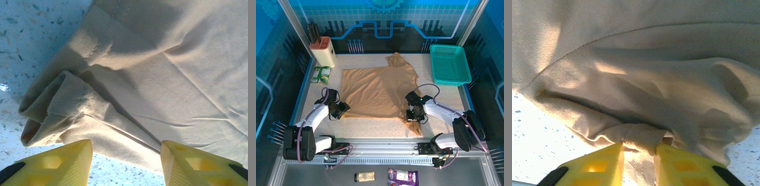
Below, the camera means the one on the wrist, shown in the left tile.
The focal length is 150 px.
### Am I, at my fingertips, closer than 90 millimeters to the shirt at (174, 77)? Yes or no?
Yes.

